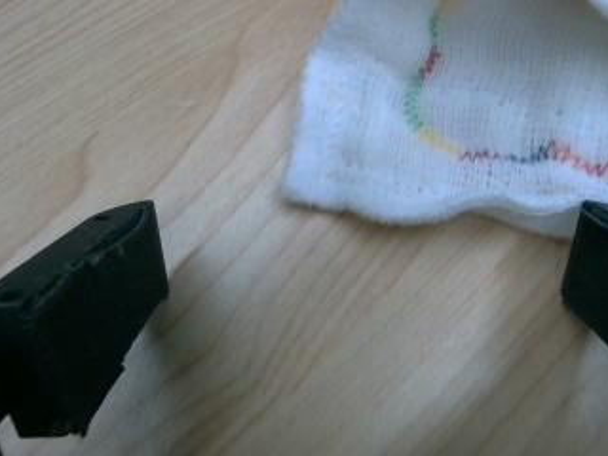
What's the camera's distance to the point at [578, 354]?
around 8.6 centimetres
What's the camera's distance to the point at [265, 278]?
around 9.8 centimetres
What's the camera's distance to the cloth at [540, 122]?
around 10.6 centimetres
What's the camera's distance to the point at [8, 143]?
around 11.7 centimetres
What's the camera's distance to the point at [236, 147]?
around 11.3 centimetres
What's the camera's distance to the point at [342, 424]?
around 8.5 centimetres
